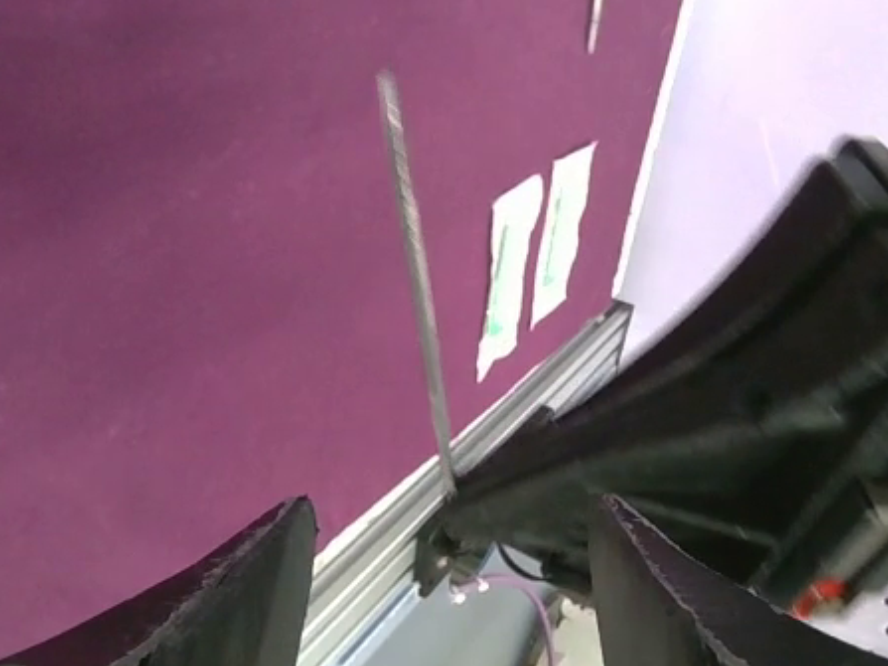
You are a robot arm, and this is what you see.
1. How far is it, along the gripper's heading, from the fingertips to the purple cloth at (132,297) (inches)?
3.8 in
2. How far left or right of the fingertips is the purple cloth at (132,297) (inches)?
left by 4.1 in
